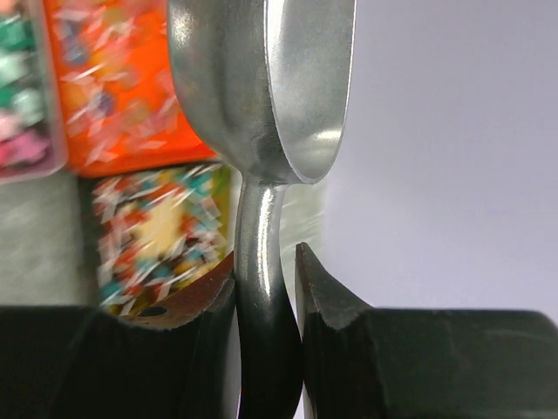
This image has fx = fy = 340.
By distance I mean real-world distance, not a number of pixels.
The distance separating pixel column 57, row 258 and pixel column 511, row 223 is roughly 611 millimetres.
The distance separating pixel column 323, row 314 and pixel column 90, row 140 is roughly 315 millimetres.
The distance separating pixel column 470, row 278 and pixel column 297, row 178 is roughly 631 millimetres.
Seen from the camera, of pixel column 323, row 314 and pixel column 57, row 87 the further one is pixel column 57, row 87.
